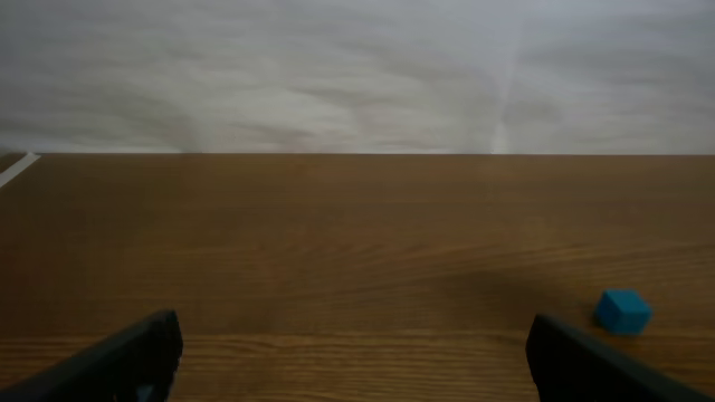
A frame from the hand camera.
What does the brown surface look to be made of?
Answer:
Wood, or something wood-grained.
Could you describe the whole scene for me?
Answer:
A small blue cube sits toward the right on a brown, wood-grained surface, with a pale, slightly wrinkled backdrop behind it. Two dark gripper fingers reach in from the lower left and lower right. The lighting is dim and the rest of the surface is mostly empty.
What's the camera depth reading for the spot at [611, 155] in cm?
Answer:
about 64.3 cm
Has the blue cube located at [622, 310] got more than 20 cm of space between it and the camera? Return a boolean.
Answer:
true
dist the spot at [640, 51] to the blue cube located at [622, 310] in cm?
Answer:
about 47.5 cm
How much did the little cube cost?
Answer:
The photo can't show that.
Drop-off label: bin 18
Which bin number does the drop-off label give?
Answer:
Bin 18
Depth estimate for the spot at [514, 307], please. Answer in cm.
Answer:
about 33.4 cm
